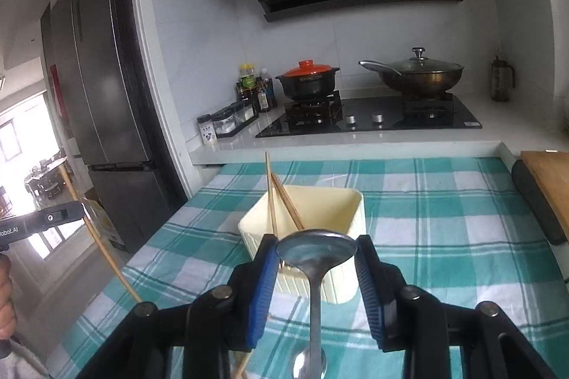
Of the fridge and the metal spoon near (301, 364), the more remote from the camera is the fridge.
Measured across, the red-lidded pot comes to 20 centimeters.
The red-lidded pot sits 94 centimeters from the camera.
